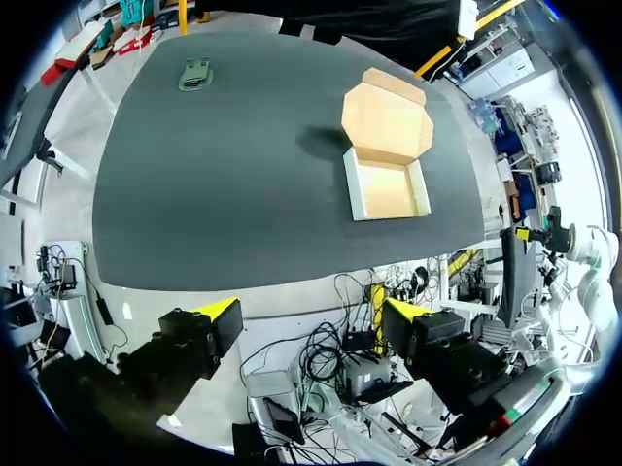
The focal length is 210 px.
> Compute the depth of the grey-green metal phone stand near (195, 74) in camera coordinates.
Maybe 303 millimetres.
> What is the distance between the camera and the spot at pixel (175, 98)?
Looks like 303 millimetres.
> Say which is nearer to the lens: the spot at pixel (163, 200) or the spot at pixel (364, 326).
The spot at pixel (163, 200) is closer.
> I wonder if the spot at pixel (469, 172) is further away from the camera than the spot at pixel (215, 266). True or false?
true
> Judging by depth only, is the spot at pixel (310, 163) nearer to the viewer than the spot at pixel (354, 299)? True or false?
true
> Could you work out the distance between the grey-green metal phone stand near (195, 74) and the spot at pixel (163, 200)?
I get 294 millimetres.
